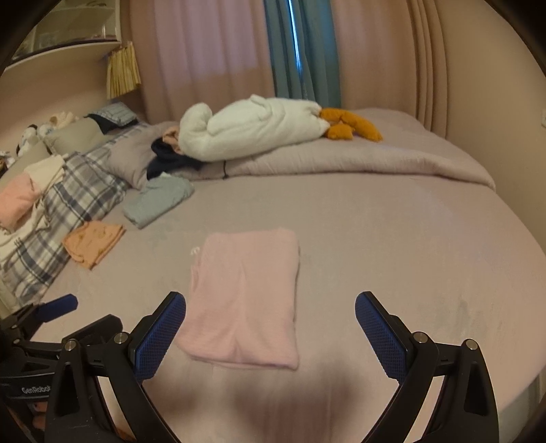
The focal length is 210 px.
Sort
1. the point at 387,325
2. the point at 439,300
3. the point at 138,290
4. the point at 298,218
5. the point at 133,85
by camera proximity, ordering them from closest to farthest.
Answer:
1. the point at 387,325
2. the point at 439,300
3. the point at 138,290
4. the point at 298,218
5. the point at 133,85

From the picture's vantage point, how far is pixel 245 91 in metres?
1.039

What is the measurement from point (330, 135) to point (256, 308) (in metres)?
0.639

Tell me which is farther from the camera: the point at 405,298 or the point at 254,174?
the point at 254,174

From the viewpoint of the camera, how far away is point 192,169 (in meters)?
0.675

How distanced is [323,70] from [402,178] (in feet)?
2.676

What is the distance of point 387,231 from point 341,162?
0.265 metres

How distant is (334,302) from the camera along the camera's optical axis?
300mm

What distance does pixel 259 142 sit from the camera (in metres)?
0.583

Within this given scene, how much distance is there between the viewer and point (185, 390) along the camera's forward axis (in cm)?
21.4

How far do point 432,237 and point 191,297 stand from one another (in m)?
0.495

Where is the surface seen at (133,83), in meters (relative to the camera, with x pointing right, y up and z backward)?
(-0.874, 0.954, -0.831)

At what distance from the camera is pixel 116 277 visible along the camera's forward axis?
389 mm

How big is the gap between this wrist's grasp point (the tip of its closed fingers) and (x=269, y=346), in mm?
174

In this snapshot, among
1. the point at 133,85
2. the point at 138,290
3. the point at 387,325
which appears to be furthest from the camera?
the point at 133,85

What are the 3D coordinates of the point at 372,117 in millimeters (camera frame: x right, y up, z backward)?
(514, 615, -872)

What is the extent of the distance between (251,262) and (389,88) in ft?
4.078

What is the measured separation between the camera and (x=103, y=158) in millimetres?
679

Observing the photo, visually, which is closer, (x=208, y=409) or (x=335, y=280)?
(x=208, y=409)

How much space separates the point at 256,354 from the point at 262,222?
11.29 inches

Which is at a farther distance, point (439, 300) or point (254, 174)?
point (254, 174)

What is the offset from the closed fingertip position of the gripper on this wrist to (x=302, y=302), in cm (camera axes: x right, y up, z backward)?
(4.4, -6.5, -17.9)

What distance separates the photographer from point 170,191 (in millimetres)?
597

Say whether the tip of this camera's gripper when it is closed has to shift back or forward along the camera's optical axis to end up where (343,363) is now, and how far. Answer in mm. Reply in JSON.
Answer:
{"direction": "forward", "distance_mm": 97}

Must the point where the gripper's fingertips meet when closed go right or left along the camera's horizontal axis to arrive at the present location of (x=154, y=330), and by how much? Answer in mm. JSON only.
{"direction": "left", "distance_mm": 52}

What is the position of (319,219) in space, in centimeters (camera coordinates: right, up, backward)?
(10.2, 3.6, -45.1)

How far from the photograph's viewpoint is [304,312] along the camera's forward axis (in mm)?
295
